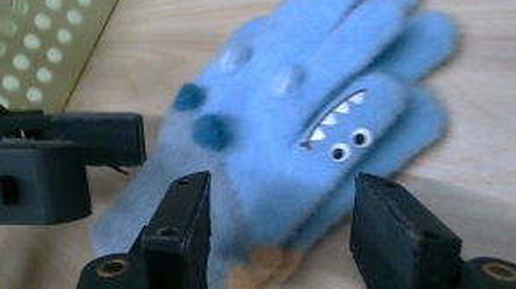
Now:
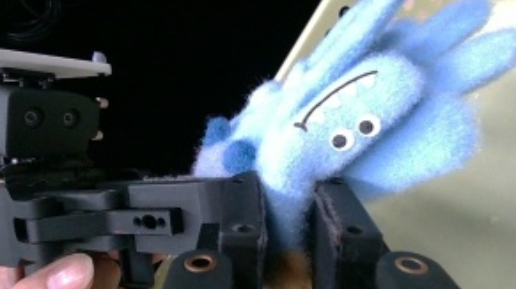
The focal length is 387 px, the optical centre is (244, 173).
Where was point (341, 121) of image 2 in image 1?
moved
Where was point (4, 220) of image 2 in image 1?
out of view
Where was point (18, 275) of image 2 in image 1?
out of view
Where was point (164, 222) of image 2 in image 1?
moved
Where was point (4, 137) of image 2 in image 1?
out of view
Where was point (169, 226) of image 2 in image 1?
moved
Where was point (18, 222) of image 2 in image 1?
out of view
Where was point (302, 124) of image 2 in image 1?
moved
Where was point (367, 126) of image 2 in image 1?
moved
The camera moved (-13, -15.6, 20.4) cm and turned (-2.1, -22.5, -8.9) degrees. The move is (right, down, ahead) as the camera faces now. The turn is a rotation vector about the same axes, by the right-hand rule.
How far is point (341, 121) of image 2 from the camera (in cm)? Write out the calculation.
Same point in image 1: it moved, so can't triangulate
Depth: about 8.5 cm
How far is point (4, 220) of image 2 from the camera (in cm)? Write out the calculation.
Same point in image 1: out of view, so can't triangulate
Depth: about 13.4 cm
